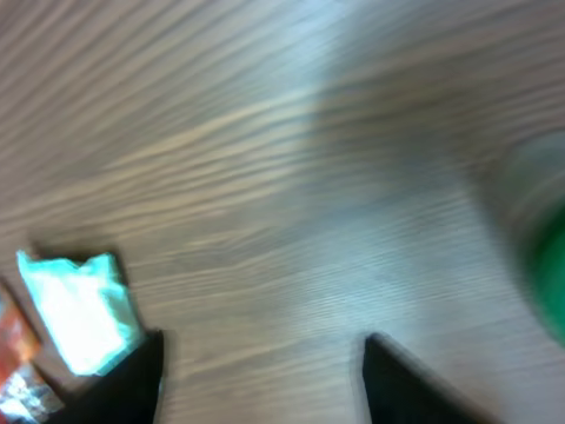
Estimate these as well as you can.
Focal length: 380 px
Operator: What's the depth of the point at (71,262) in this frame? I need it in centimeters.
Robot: roughly 28.0 cm
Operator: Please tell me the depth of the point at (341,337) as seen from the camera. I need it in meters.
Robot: roughly 0.261 m
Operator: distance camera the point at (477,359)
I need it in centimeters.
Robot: roughly 24.8 cm
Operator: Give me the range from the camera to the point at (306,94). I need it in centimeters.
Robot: roughly 19.7 cm
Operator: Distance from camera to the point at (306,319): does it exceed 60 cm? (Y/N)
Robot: N
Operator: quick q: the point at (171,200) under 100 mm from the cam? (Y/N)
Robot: N
